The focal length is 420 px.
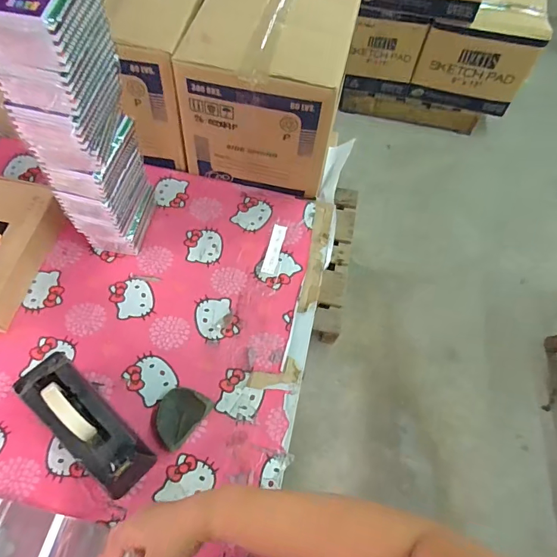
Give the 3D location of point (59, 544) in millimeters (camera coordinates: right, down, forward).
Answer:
(-288, 350, 546)

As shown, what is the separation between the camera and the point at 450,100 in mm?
1915

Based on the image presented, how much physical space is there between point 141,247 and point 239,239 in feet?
0.617

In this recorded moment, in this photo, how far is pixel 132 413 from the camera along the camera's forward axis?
654 mm

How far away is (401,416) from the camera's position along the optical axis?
139.4 centimetres

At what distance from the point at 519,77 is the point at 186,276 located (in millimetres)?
1713

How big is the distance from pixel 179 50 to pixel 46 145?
0.279m

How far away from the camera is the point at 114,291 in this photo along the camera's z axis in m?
0.753

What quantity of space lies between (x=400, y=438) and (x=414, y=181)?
43.88 inches

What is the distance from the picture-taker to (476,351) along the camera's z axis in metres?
1.443

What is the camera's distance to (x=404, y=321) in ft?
4.890

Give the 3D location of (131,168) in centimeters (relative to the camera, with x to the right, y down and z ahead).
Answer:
(-24.9, -18.5, 71.5)

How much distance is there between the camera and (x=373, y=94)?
6.373ft

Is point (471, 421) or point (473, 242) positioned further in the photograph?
point (473, 242)

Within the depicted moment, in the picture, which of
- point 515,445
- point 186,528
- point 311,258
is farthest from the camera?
point 515,445

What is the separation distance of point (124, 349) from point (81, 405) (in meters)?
0.141

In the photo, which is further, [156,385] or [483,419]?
[483,419]

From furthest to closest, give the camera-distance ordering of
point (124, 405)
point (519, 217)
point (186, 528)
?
point (519, 217), point (124, 405), point (186, 528)

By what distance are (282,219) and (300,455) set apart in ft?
2.446

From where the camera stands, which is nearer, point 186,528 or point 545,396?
point 186,528

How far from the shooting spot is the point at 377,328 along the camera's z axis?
58.76 inches

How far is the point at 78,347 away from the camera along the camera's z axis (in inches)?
27.51

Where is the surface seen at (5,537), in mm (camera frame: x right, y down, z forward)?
(-365, 346, 554)
